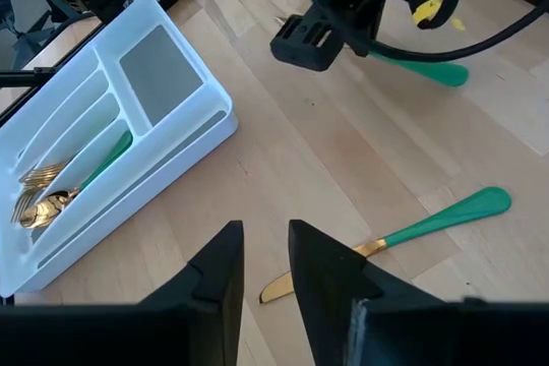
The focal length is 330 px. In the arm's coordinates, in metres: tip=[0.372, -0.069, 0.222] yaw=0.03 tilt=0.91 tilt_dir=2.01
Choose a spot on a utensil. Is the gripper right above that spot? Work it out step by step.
Utensil: pixel (487, 202)
Where the gripper would land: (364, 302)
Error right in the picture ~ 0.108 m
Error up in the picture ~ 0.071 m
Picture right, in the arm's axes = (cos(yaw), sin(yaw)) = (cos(0.03), sin(0.03)) = (1.000, 0.030)
Picture up, in the arm's axes = (-sin(yaw), cos(yaw)) = (-0.030, 1.000)
Move = error right * picture right + error up * picture up = 0.108 * (1.000, 0.030) + 0.071 * (-0.030, 1.000) = (0.106, 0.074) m
Goal = tip + move = (0.372, -0.069) + (0.106, 0.074) = (0.478, 0.005) m
Length of the move = sqrt(0.106**2 + 0.074**2) = 0.129 m
Lined up (within 0.02 m)? 0.129 >= 0.02, so no
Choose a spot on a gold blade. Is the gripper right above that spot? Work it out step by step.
Gold blade: pixel (280, 288)
Where the gripper would land: (364, 302)
Error right in the picture ~ -0.076 m
Error up in the picture ~ 0.016 m
Picture right, in the arm's axes = (cos(yaw), sin(yaw)) = (cos(0.03), sin(0.03)) = (1.000, 0.030)
Picture up, in the arm's axes = (-sin(yaw), cos(yaw)) = (-0.030, 1.000)
Move = error right * picture right + error up * picture up = -0.076 * (1.000, 0.030) + 0.016 * (-0.030, 1.000) = (-0.076, 0.014) m
Goal = tip + move = (0.372, -0.069) + (-0.076, 0.014) = (0.296, -0.055) m
Length of the move = sqrt((-0.076)**2 + 0.014**2) = 0.077 m
Lined up (within 0.02 m)? 0.077 >= 0.02, so no
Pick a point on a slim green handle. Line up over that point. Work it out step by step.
Slim green handle: pixel (449, 74)
Where the gripper would land: (364, 302)
Error right in the picture ~ 0.113 m
Error up in the picture ~ 0.202 m
Picture right, in the arm's axes = (cos(yaw), sin(yaw)) = (cos(0.03), sin(0.03)) = (1.000, 0.030)
Picture up, in the arm's axes = (-sin(yaw), cos(yaw)) = (-0.030, 1.000)
Move = error right * picture right + error up * picture up = 0.113 * (1.000, 0.030) + 0.202 * (-0.030, 1.000) = (0.107, 0.205) m
Goal = tip + move = (0.372, -0.069) + (0.107, 0.205) = (0.479, 0.136) m
Length of the move = sqrt(0.107**2 + 0.205**2) = 0.231 m
Lined up already (within 0.02 m)? 0.231 >= 0.02, so no
